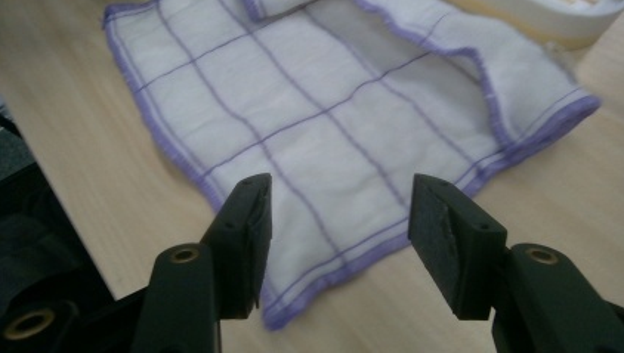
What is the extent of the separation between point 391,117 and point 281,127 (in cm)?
6.5

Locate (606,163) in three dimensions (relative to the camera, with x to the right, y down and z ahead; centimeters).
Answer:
(15.5, -0.7, 16.9)

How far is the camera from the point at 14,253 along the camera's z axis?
0.25m

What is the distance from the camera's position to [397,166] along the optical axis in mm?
175

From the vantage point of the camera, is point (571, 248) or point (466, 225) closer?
point (466, 225)

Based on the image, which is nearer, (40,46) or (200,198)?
(200,198)

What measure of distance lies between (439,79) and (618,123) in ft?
0.32

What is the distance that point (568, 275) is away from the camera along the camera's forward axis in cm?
6.1

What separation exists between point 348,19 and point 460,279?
0.682ft

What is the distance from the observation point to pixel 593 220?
0.510 feet

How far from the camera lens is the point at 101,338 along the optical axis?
5.9cm

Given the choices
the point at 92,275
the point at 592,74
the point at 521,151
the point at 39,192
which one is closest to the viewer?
the point at 521,151

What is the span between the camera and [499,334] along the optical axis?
2.66 inches

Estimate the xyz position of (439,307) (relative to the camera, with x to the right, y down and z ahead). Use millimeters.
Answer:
(57, 59, 143)

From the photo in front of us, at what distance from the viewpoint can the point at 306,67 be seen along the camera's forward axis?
8.34 inches

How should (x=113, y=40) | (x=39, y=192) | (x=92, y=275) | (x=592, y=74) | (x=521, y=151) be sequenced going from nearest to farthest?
(x=521, y=151)
(x=592, y=74)
(x=113, y=40)
(x=92, y=275)
(x=39, y=192)

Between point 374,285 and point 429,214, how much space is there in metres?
0.07

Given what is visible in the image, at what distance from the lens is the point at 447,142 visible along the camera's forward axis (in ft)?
0.59

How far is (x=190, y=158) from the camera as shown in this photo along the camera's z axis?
186 millimetres

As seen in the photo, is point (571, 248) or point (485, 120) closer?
point (571, 248)

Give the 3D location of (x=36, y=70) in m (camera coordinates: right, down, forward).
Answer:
(-0.196, -0.076, 0.226)

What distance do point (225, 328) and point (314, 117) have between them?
12.2cm

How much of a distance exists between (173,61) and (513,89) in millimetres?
217
